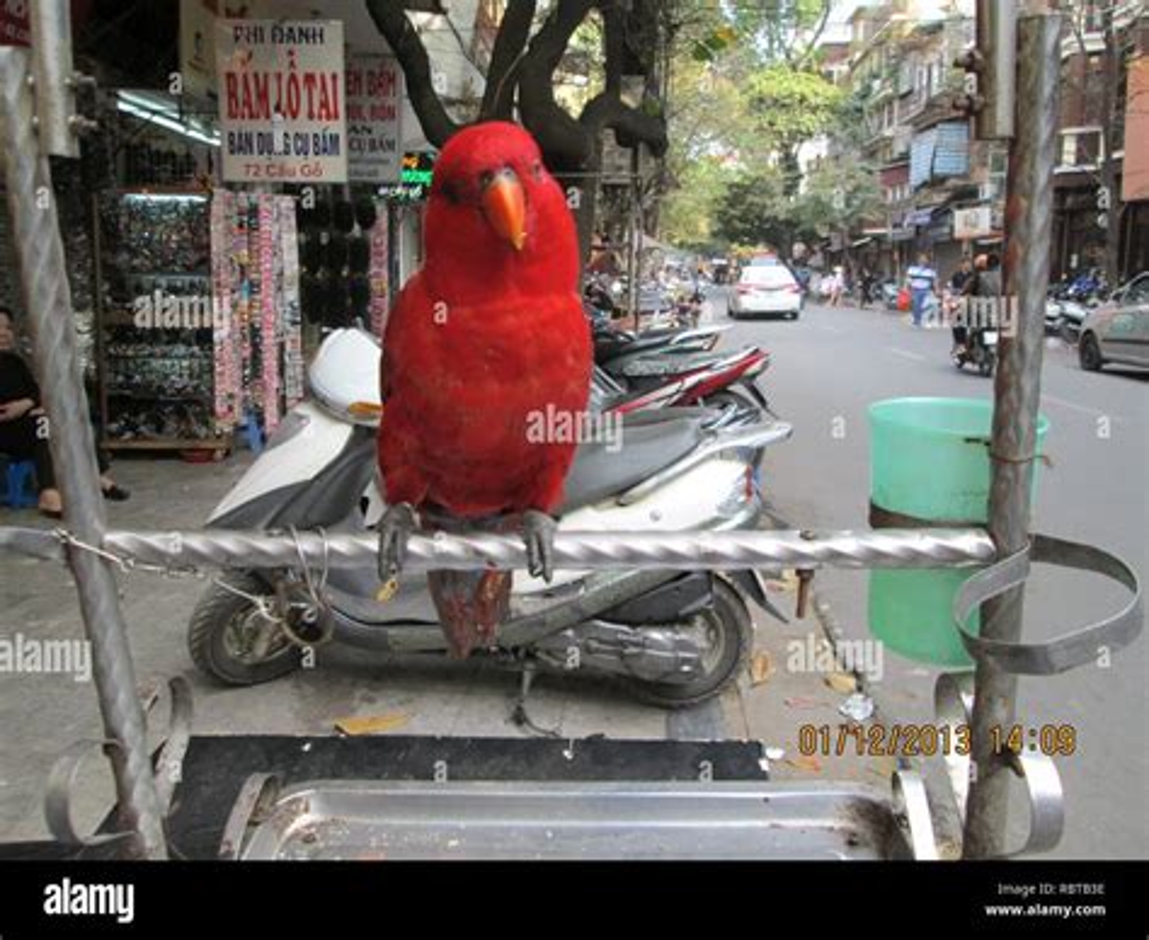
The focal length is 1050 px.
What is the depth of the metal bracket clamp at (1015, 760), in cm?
138.5
